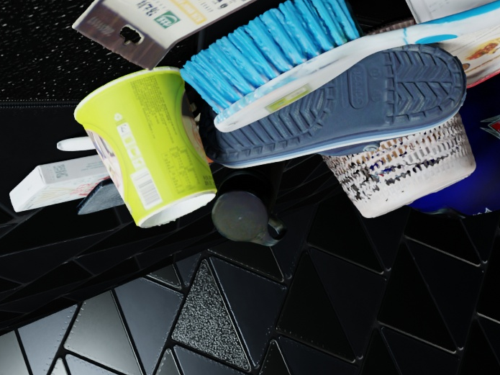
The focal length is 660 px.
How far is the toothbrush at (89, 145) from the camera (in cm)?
68.4
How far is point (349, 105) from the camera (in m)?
0.595
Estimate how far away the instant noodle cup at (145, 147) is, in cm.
61.7
